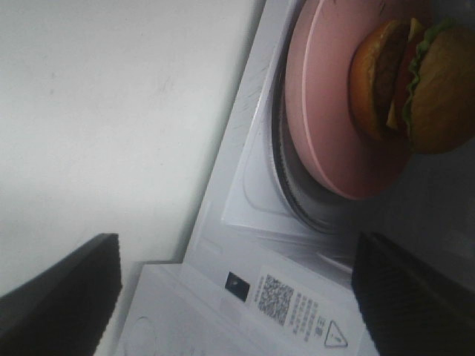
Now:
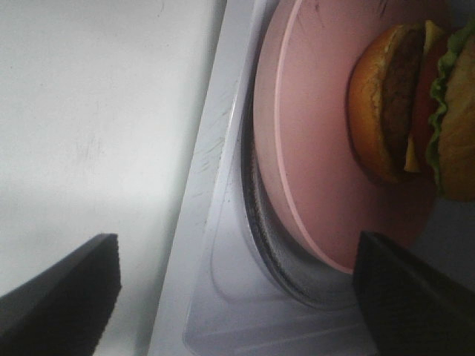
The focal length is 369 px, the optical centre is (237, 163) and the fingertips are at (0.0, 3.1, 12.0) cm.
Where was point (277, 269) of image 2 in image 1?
[290, 193]
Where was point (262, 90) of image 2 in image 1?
[295, 54]
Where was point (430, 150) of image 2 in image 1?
[405, 109]
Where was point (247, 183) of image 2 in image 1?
[275, 122]
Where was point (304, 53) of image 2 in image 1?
[323, 32]
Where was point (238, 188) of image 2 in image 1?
[267, 126]
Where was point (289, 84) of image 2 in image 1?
[313, 54]
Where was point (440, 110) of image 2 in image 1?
[414, 80]
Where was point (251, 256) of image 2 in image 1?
[270, 179]
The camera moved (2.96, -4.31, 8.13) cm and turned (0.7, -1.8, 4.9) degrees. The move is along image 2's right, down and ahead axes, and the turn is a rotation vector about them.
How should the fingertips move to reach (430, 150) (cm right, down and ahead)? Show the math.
In image 1: (405, 109)
Lens distortion: small
Corrected for the turn = (405, 109) rotated by (-0.7, 1.8, -4.9) degrees = (414, 98)
Parallax in y = 98 - 150 = -52 px
Pixels from centre = 98 - 163 = -65 px
Depth = (focal length * move down - pixels from centre * move ahead) / parallax = (369 * (-4.31) - (-65) * 8.13) / (-52) = (-1590.39 - (-528.45)) / (-52) = -1061.94 / (-52) = 20.4 cm
Right of the camera ~ 10.5 cm
Down from the camera ~ -0.7 cm
Offset = (right, down, depth) - fingertips = (10.5, -0.7, 20.4) - (0.0, 3.1, 12.0) = (10.5, -3.8, 8.4) cm
Would the fingertips close on that exact spot? no
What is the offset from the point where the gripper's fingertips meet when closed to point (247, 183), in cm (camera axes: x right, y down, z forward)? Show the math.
In image 1: (275, 122)
Lens distortion: small
Corrected for the turn = (275, 122) rotated by (-0.7, 1.8, -4.9) degrees = (283, 123)
Parallax in y = 123 - 183 = -60 px
Pixels from centre = 123 - 163 = -40 px
Depth = (focal length * move down - pixels from centre * move ahead) / parallax = (369 * (-4.31) - (-40) * 8.13) / (-60) = (-1590.39 - (-325.2)) / (-60) = -1265.19 / (-60) = 21.1 cm
Right of the camera = (x - centre x) * depth / focal length = (247 - 237) * 21.1 / 369 = 0.6 cm
Down from the camera = (y - centre y) * depth / focal length = (183 - 163) * 21.1 / 369 = 1.1 cm
Offset = (right, down, depth) - fingertips = (0.6, 1.1, 21.1) - (0.0, 3.1, 12.0) = (0.6, -2.0, 9.1) cm
Would the fingertips close on that exact spot? no
